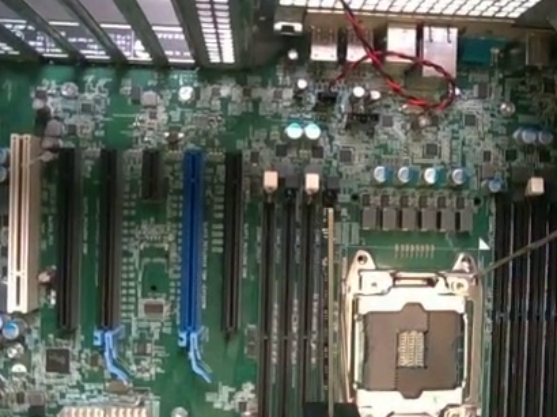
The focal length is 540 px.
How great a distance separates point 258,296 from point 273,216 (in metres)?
0.04

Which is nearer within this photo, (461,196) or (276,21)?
(276,21)

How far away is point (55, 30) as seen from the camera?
0.23 metres

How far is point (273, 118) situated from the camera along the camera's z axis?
279 millimetres

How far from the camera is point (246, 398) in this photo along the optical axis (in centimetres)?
27.7

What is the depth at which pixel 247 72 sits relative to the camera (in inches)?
10.97

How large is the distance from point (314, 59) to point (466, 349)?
170mm

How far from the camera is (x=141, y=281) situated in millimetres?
275

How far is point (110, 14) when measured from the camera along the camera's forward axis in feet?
0.68

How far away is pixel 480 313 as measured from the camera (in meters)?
0.28

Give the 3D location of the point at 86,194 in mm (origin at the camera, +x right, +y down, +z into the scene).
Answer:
(-97, -7, 273)

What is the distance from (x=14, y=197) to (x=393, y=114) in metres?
0.19

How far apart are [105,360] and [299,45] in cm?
18.9

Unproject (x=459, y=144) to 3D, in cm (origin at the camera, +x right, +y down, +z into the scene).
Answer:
(9.7, -3.4, 28.4)

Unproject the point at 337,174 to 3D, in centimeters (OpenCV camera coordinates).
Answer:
(3.1, -1.8, 28.1)

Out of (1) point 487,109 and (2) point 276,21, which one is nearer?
(2) point 276,21

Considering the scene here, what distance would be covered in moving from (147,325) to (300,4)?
0.568ft

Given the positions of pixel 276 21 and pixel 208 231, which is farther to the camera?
pixel 208 231

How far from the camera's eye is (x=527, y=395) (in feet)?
0.92

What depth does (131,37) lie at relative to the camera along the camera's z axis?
0.23 metres

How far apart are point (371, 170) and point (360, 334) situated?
0.09 metres
